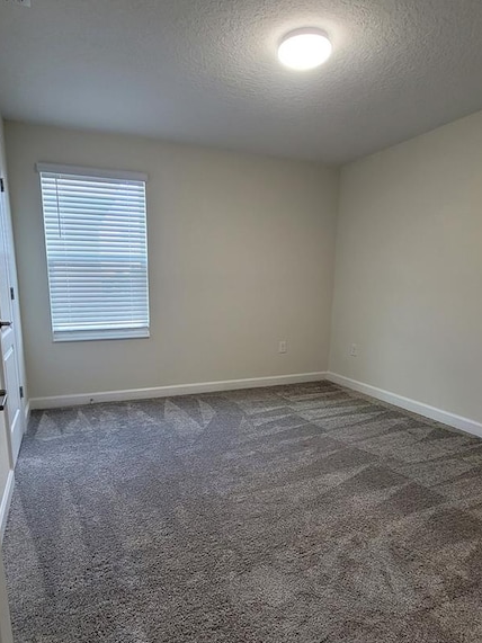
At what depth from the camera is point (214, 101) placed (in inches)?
119

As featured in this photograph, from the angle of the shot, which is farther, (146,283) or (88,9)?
(146,283)

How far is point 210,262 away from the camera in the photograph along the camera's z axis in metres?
4.16

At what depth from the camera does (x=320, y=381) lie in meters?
4.84

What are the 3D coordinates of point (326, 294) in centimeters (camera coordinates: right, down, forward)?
(101, -28, 482)

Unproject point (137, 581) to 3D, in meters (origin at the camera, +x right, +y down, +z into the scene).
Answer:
(-0.44, 1.11, 1.54)

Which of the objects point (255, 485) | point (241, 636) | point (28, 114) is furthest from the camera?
point (28, 114)

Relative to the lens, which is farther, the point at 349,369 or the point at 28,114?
the point at 349,369

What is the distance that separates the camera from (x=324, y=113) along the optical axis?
320 cm

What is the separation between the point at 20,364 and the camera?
125 inches

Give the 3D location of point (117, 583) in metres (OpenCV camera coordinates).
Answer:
(-0.52, 1.11, 1.52)

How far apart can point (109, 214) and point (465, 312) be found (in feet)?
10.6

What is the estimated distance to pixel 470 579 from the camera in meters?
1.62

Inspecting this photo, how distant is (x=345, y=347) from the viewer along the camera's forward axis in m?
4.66

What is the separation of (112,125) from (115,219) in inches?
29.5

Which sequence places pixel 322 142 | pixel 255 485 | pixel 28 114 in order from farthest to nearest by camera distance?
pixel 322 142, pixel 28 114, pixel 255 485

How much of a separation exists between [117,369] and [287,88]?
2764mm

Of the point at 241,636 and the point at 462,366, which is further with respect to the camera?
the point at 462,366

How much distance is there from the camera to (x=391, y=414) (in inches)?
144

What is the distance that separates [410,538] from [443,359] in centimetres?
200

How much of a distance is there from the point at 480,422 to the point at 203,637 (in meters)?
2.82

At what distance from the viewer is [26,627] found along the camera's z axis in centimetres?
129

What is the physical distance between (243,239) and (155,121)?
1392 millimetres
